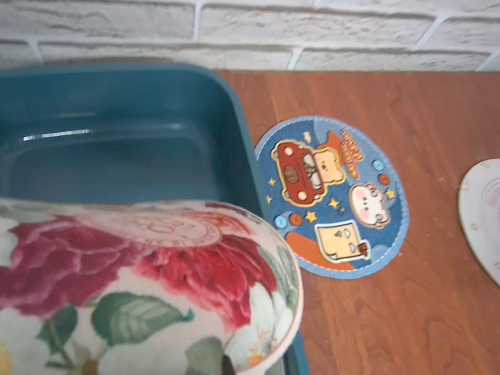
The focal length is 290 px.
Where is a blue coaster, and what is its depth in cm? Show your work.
Pixel: (339, 214)
Edge pixels: (320, 117), (349, 279)
Span in the image = √((349 - 320)² + (279 - 117)²) = 165 px
Real span ≈ 18.3 cm
Distance from the camera = focal length × real span / span in the image = 290 × 18.3 / 165 = 32.2 cm
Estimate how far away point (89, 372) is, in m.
0.066
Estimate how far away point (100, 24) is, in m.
0.313
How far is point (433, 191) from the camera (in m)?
0.347
